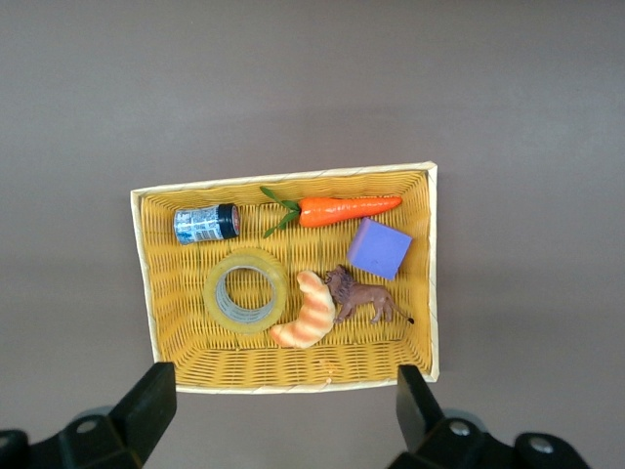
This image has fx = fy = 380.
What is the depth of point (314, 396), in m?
0.580
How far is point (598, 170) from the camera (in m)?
0.525
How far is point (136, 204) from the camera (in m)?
0.480
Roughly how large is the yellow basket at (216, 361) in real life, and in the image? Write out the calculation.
Actual span ≈ 38.0 cm
Edge pixels: (145, 294), (435, 272)
Apparent span = sqrt((435 - 145)^2 + (294 - 272)^2) = 291 px
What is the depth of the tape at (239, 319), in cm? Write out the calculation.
Actual span ≈ 11.2 cm
Edge pixels: (203, 291), (286, 291)
Apparent span = 286 - 203 = 83 px
Depth = focal length * actual span / apparent span = 380 * 11.2 / 83 = 51.3 cm
